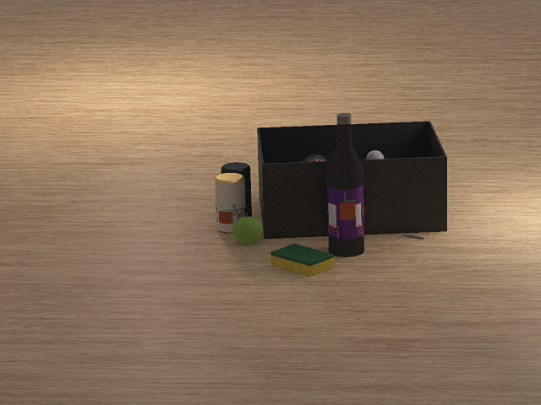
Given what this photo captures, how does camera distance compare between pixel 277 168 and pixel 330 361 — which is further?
pixel 277 168

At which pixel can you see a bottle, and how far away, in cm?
[345, 195], 404.6 cm

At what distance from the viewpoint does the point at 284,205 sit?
4.20 meters

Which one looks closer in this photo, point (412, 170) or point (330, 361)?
point (330, 361)

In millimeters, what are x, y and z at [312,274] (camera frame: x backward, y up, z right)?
(-3978, -148, 86)

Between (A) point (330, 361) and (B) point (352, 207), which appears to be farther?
(B) point (352, 207)

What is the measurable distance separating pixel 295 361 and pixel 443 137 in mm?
1534

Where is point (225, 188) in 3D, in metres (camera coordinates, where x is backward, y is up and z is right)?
(-4.227, 0.030, -0.099)

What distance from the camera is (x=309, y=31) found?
243.79 inches

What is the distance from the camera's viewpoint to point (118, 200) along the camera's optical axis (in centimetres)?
451.9

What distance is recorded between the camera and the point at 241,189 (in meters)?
4.24

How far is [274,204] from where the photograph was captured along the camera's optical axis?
419.5cm

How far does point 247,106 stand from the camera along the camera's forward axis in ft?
17.42

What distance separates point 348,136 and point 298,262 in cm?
28.6

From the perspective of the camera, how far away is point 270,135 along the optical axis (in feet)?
14.62

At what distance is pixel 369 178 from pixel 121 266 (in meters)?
0.57

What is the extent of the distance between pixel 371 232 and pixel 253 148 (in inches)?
29.81

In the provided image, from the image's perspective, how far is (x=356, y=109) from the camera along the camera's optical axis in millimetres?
5250
